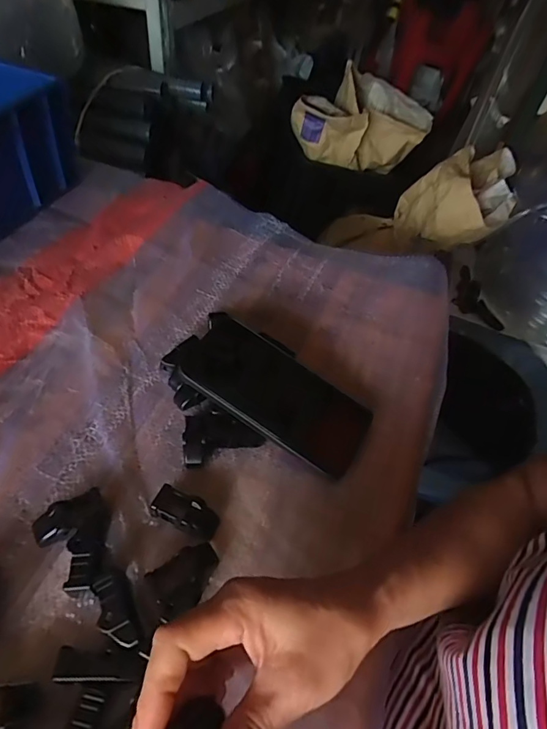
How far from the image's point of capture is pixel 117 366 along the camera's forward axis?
1.392 feet

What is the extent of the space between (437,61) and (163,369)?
2.313 m

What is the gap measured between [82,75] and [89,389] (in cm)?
64.9

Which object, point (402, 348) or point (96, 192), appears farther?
point (96, 192)

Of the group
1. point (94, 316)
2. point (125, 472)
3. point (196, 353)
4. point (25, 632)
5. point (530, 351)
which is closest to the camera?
point (25, 632)

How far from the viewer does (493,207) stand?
0.881 meters

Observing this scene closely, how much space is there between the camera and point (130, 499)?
0.349 m

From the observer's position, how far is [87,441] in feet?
1.237

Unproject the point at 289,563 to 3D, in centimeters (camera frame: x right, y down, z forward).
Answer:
(1.1, 14.6, 33.4)

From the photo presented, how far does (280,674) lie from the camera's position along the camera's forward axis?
0.211 m

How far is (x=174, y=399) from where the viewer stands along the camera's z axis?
0.411 meters

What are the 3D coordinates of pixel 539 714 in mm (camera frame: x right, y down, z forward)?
(103, 136, 176)

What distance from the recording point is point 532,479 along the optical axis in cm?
33.0

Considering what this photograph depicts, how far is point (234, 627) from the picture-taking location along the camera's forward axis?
21.6cm

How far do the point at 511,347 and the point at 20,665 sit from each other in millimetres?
876

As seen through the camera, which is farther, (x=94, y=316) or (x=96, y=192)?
(x=96, y=192)

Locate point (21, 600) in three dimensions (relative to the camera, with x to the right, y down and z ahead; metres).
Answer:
(-0.168, 0.157, 0.302)

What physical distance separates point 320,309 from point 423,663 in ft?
1.109

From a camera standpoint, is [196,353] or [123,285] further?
[123,285]

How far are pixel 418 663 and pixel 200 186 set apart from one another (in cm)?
56.9

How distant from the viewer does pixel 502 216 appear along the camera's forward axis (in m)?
0.886

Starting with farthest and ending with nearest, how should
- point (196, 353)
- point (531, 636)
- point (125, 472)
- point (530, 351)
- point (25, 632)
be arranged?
point (530, 351) → point (196, 353) → point (125, 472) → point (25, 632) → point (531, 636)

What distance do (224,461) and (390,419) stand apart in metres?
0.153
